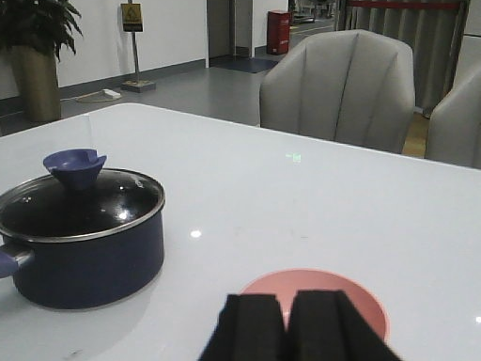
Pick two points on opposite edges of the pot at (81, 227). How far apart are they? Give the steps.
Actual size ≈ 18.0 cm
Edges: (0, 196), (158, 270)
Size in pixels = √((158 − 0)² + (270 − 196)²) = 174 px
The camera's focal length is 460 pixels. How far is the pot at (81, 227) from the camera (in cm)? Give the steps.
Distance = focal length × actual size / size in pixels = 460 × 18.0 / 174 = 47.6 cm
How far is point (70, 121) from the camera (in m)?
1.04
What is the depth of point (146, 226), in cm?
47.4
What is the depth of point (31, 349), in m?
0.43
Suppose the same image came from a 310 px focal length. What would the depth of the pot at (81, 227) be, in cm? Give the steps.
Distance = focal length × actual size / size in pixels = 310 × 18.0 / 174 = 32.1 cm
